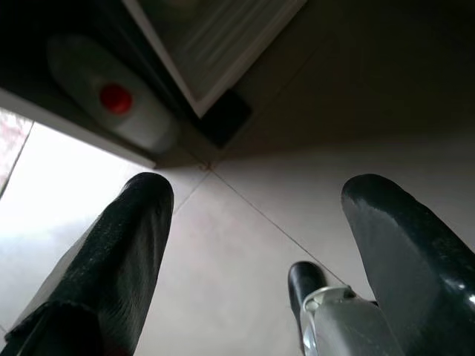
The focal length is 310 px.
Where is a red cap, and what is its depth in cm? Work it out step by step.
Pixel: (119, 104)
Endpoints: (107, 108), (124, 87)
Size in the image = sqrt((124 - 107)^2 + (108 - 87)^2) = 27 px
Real size: about 4.1 cm
Depth = focal length * real size / size in the image = 310 * 4.1 / 27 = 47.1 cm
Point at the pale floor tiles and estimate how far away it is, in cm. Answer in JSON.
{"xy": [237, 222], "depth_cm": 65.5}
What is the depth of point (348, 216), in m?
0.100
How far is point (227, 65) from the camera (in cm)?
59.7
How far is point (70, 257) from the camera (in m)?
0.060
